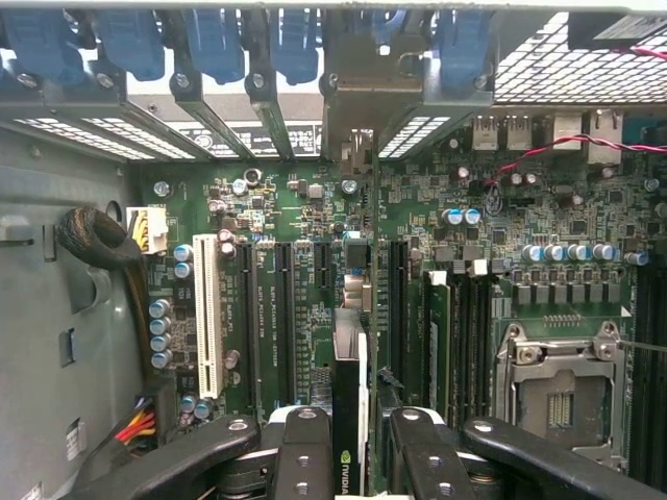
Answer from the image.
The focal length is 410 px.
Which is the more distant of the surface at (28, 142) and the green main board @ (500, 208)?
green main board @ (500, 208)

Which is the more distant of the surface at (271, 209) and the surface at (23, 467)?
surface at (271, 209)

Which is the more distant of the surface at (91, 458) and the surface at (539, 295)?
surface at (539, 295)

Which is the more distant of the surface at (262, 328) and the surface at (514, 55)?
surface at (262, 328)

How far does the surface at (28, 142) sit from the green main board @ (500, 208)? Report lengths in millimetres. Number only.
216

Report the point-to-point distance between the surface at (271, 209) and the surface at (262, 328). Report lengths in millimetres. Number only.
65

